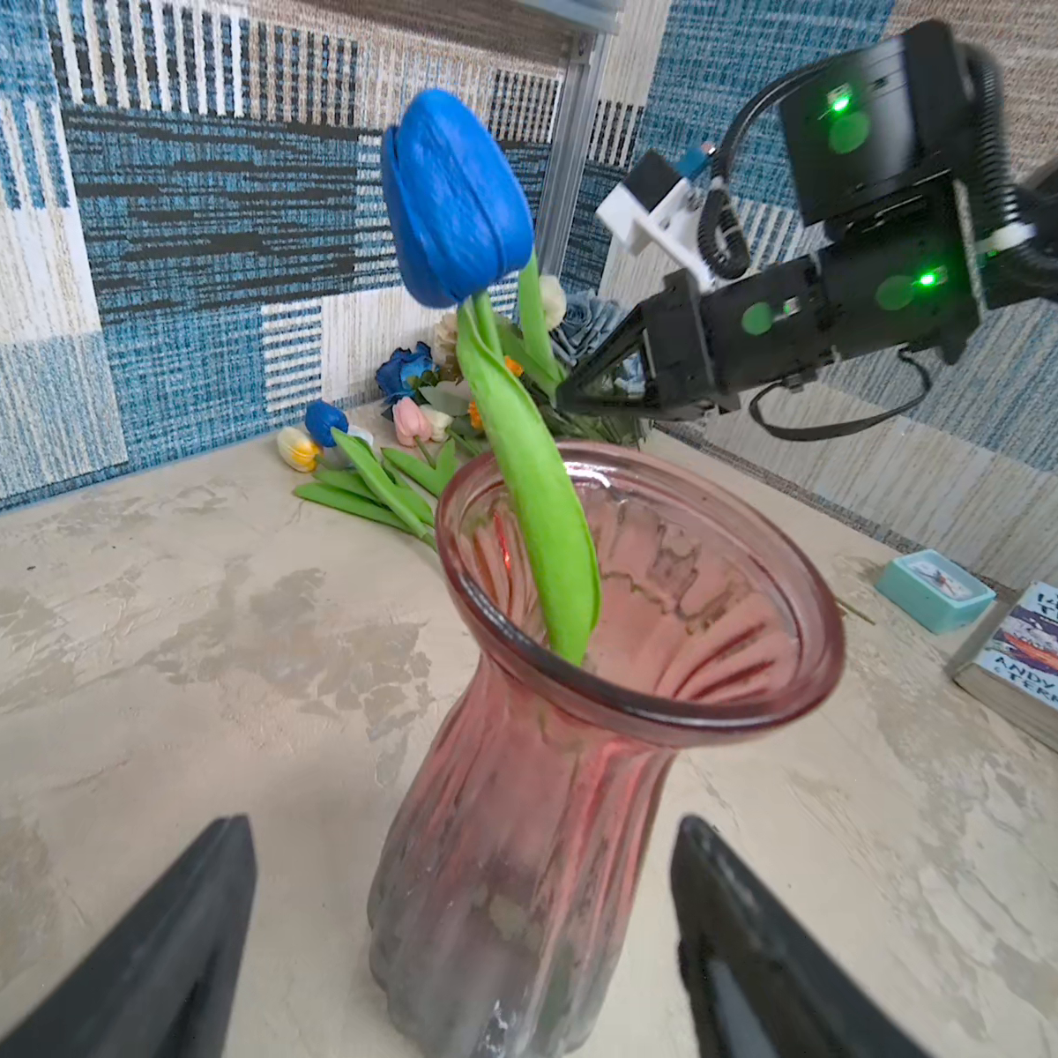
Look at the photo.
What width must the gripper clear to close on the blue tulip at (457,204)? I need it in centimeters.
2.9 centimeters

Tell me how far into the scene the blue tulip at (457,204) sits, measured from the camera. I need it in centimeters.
12.5 centimeters

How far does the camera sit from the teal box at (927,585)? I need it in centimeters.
50.2 centimeters

